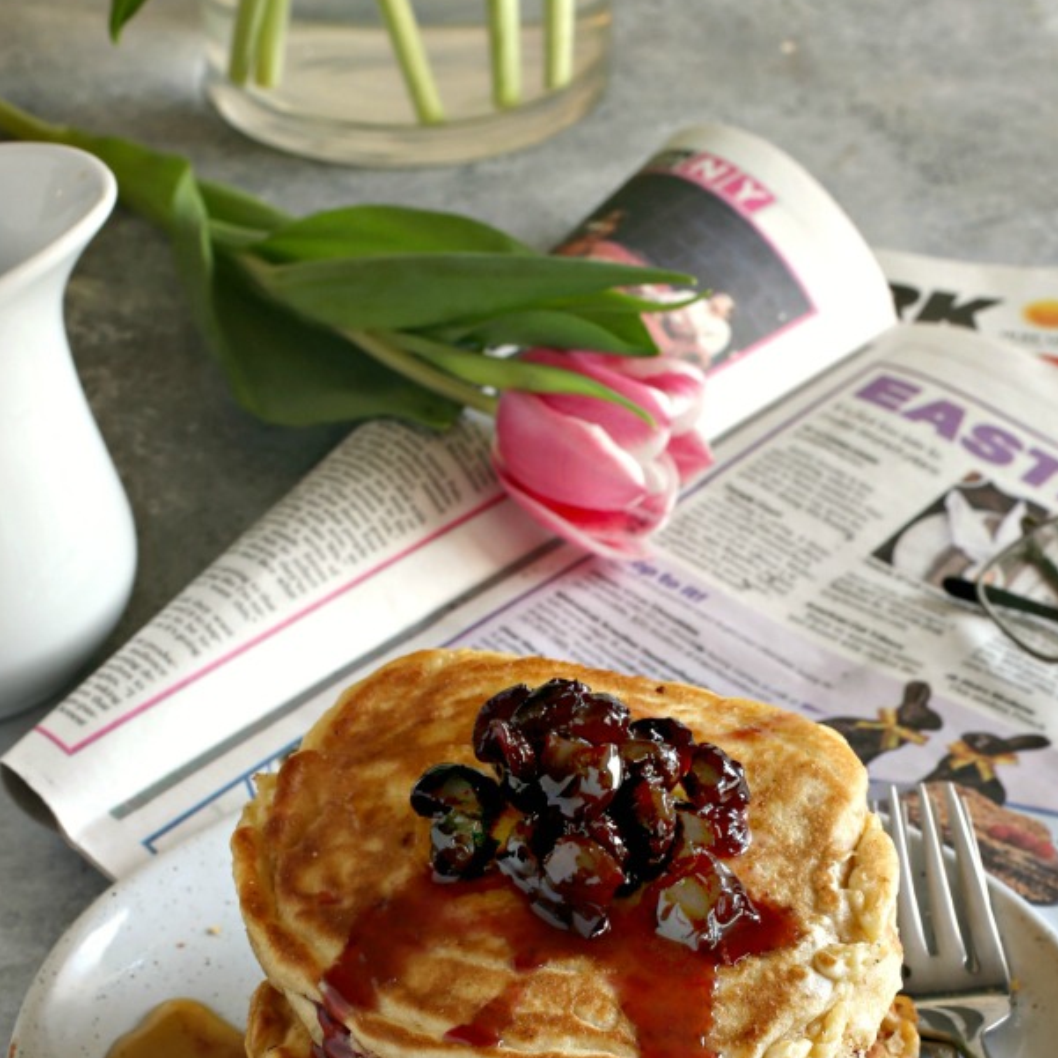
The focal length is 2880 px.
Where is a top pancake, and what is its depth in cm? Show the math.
Pixel: (525, 969)
Endpoints: (235, 861), (896, 946)
Size in pixels = √((896 − 235)² + (946 − 861)²) = 666 px
Physical size ≈ 11.9 cm
Depth = focal length × physical size ÷ size in pixels = 2880 × 11.9 ÷ 666 = 51.5 cm
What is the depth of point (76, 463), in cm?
66.3
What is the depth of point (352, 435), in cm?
75.9
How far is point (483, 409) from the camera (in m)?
0.739
